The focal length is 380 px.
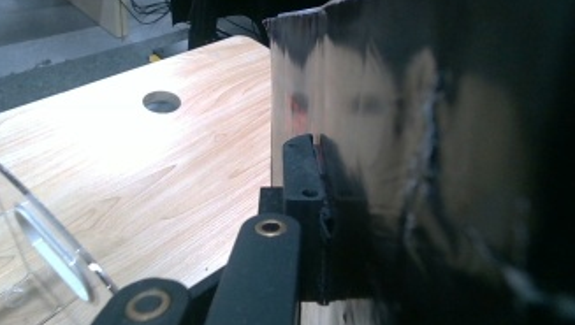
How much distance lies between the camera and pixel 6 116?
42.9cm

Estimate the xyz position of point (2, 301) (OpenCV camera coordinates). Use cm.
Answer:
(-22.1, 10.7, 29.5)

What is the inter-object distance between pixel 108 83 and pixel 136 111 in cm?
7.1

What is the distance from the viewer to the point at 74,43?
5.137 feet

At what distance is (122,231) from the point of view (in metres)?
0.36

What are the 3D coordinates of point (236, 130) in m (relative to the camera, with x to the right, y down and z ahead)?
(-0.067, -0.042, 0.503)

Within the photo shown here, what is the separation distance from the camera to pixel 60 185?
1.252 feet

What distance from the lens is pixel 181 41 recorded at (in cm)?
175.8

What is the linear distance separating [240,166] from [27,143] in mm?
233

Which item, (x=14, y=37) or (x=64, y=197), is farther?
(x=14, y=37)

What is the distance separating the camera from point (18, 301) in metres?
0.30

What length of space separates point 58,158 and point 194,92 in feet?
0.66

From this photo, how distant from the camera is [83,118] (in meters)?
0.45

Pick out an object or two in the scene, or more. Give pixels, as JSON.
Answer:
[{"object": "glossy cover", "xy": [454, 153]}]

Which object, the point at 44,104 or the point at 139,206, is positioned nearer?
the point at 139,206

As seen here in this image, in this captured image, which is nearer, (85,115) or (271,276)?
(271,276)

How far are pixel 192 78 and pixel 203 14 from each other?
1.07m

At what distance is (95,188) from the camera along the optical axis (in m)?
0.39
